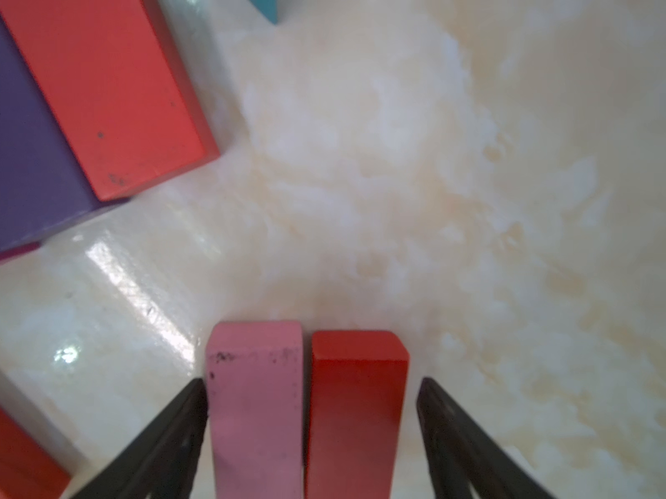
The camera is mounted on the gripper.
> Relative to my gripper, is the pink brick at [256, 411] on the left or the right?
Left, as far as I can tell.
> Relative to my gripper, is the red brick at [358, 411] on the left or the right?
Right, as far as I can tell.
